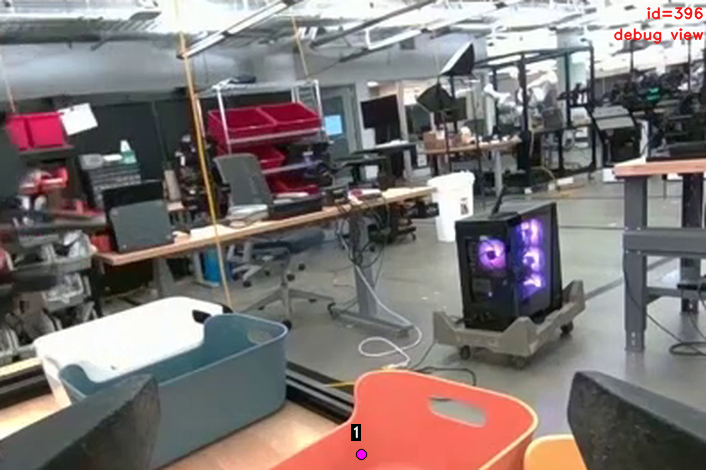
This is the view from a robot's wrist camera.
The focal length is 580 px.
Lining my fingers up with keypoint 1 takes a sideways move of 0.03 m to the right.
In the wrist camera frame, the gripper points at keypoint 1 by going down.
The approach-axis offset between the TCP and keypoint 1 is 0.27 m.
